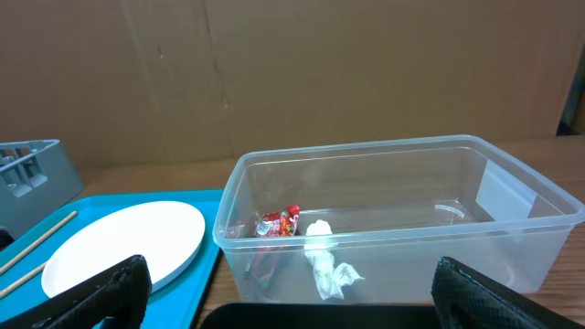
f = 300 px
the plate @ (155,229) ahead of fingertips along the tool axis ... 273mm
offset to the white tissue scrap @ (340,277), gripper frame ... Right by 47mm, down by 142mm, forward by 137mm
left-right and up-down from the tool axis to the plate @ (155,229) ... Left by 195mm, down by 192mm
